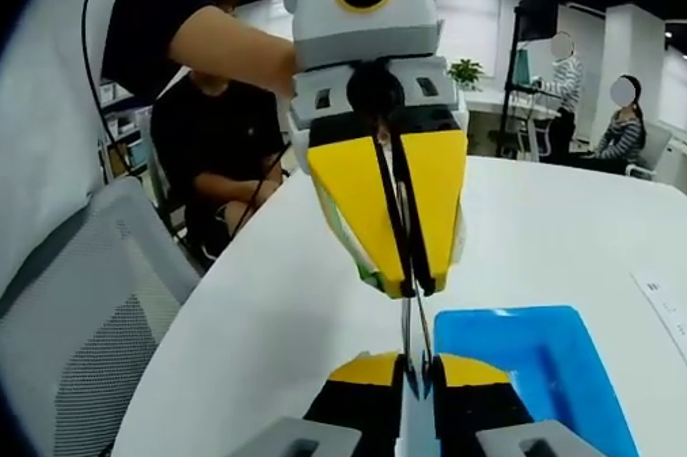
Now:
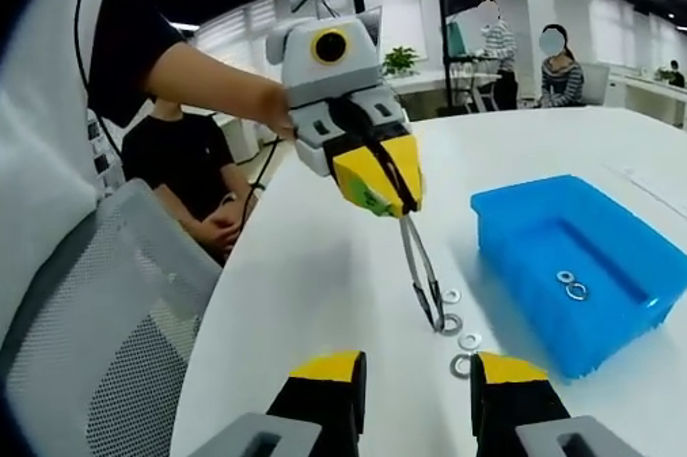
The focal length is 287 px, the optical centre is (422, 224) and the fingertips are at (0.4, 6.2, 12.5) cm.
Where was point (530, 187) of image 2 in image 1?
[519, 314]
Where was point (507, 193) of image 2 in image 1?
[485, 317]
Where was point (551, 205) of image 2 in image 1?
[540, 334]
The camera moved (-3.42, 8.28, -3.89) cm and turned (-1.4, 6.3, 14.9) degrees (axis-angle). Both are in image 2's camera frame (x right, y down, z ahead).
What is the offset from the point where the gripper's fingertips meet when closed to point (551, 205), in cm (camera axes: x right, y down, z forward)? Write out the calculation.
In image 1: (540, 334)
Lens distortion: too large to triangulate
Depth by eye ≈ 26.9 cm
Right of the camera ≈ 13.1 cm
Down from the camera ≈ -1.9 cm
From the fingertips = (right, down, depth) - fingertips = (13.1, -1.9, 26.9) - (0.4, 6.2, 12.5) = (12.7, -8.1, 14.4) cm
Between the fingers? no
